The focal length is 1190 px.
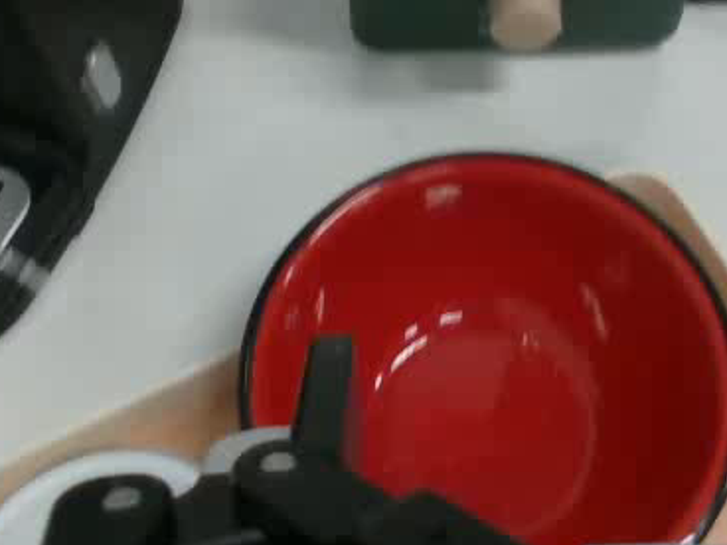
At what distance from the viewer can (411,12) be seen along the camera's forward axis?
0.459m

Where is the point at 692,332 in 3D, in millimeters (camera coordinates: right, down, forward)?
(105, 19, 381)

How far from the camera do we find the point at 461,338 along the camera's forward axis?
426 mm

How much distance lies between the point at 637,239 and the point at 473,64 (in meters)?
0.129

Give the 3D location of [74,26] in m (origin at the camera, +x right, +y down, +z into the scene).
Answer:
(-0.099, -0.084, 0.411)

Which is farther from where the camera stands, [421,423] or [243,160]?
[243,160]

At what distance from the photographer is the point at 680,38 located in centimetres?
48.7

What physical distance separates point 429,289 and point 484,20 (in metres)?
0.114

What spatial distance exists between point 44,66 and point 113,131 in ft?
0.200

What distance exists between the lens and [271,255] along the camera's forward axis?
455 millimetres

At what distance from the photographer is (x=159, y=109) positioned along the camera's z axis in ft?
1.589

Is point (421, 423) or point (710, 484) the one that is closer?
point (710, 484)

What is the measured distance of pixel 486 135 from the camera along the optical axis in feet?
1.551

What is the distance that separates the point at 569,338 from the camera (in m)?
0.418

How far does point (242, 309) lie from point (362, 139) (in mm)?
85

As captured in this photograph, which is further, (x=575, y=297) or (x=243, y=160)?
(x=243, y=160)

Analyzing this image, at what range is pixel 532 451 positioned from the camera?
0.409 meters

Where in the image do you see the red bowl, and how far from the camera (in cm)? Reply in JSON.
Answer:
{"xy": [492, 336], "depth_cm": 42.5}
